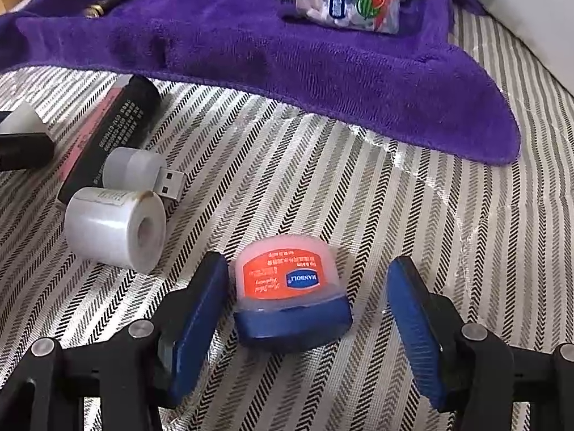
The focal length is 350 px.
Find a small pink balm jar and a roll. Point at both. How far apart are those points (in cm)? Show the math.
Small pink balm jar: at (292, 298), depth ≈ 9.8 cm
Roll: at (113, 227), depth ≈ 10.2 cm
Difference across the image ≈ 6.3 cm
Depth difference = 10.2 − 9.8 = 0.4 cm
Total distance = √(difference across the image² + depth difference²) = √(6.3² + 0.4²) = 6.3 cm
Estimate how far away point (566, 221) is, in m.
0.135
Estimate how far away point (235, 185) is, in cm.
14.6
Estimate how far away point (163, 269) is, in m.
0.121
